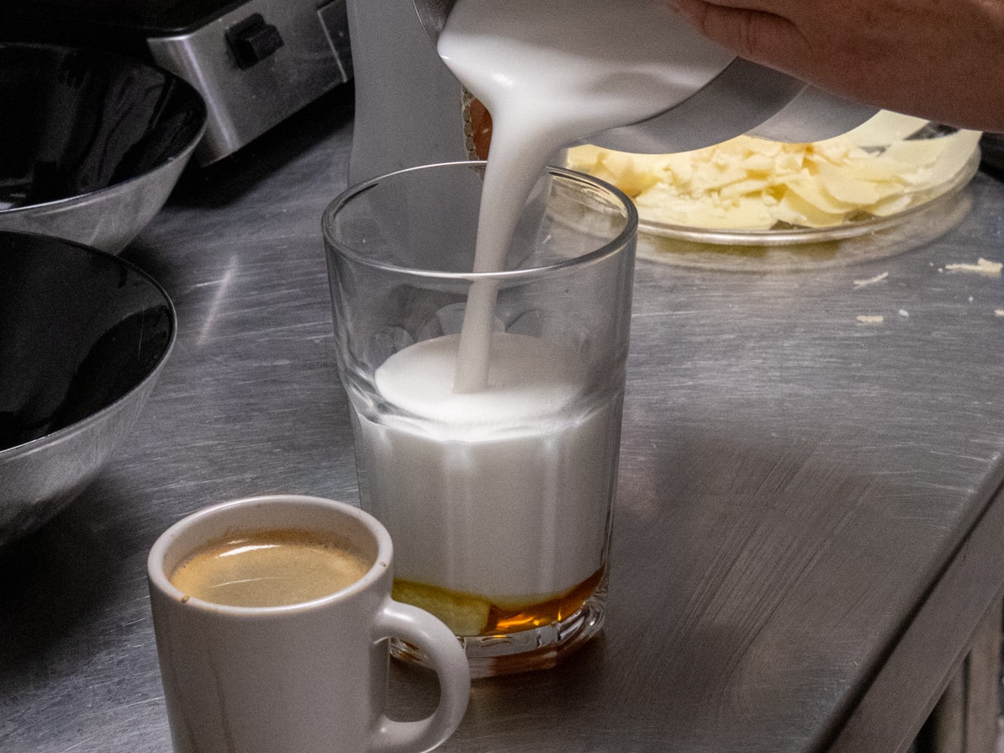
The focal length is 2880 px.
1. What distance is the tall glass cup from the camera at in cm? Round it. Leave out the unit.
90
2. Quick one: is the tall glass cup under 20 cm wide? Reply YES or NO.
YES
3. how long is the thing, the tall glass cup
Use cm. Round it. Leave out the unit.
16
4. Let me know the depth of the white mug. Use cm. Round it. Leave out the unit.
85
